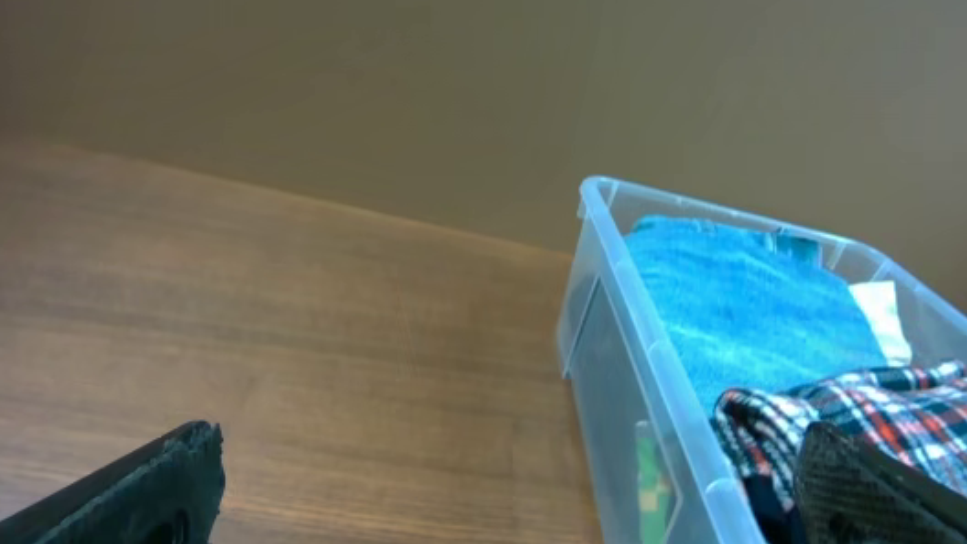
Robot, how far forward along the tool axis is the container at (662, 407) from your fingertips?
12.5 centimeters
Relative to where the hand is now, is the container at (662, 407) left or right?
right
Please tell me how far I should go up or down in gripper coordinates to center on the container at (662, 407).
down by 10.2 centimeters
